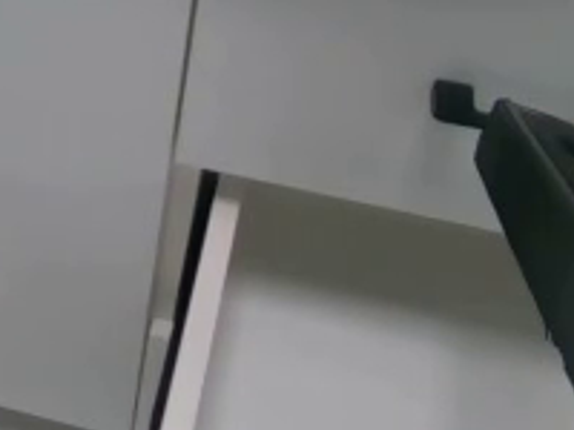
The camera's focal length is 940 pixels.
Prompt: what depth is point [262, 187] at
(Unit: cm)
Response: Approximately 86 cm.

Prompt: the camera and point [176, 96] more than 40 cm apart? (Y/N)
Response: Y.

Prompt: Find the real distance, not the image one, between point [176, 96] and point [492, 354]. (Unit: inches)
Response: 15 in

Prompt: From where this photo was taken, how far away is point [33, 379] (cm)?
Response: Roughly 92 cm from the viewpoint.

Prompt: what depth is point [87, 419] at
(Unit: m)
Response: About 0.97 m from the camera.

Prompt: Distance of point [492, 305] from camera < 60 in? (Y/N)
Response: Y.

